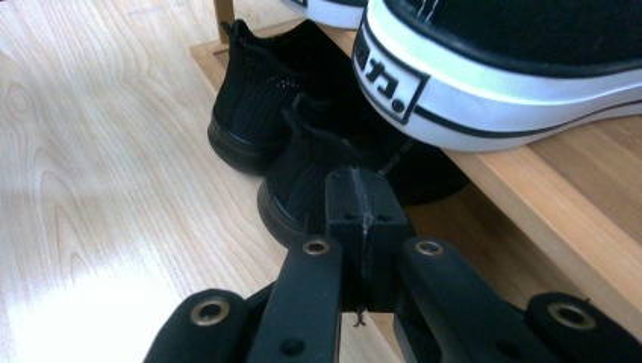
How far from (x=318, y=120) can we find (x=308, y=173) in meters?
0.036

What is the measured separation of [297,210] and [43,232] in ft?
0.689

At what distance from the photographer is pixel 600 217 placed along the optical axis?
10.0 centimetres

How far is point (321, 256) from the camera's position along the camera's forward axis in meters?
0.072

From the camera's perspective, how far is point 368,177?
0.115m

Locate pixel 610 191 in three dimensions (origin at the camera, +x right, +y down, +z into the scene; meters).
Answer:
(0.096, 0.003, 0.107)

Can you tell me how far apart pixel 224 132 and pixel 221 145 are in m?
0.014

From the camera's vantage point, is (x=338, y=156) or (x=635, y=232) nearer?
(x=635, y=232)

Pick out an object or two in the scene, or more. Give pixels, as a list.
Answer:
- black shoes (296, 142)

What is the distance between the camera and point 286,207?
0.233m

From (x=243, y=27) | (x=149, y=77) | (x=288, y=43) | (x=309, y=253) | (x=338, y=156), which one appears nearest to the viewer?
(x=309, y=253)

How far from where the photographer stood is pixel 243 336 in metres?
0.056

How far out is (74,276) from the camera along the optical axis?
0.813 feet

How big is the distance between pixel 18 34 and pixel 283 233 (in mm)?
398

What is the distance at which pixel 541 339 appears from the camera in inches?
2.12

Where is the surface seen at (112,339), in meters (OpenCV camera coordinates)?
(-0.145, 0.111, 0.229)

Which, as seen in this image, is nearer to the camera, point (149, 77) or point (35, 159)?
point (35, 159)

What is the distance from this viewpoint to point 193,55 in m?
0.383
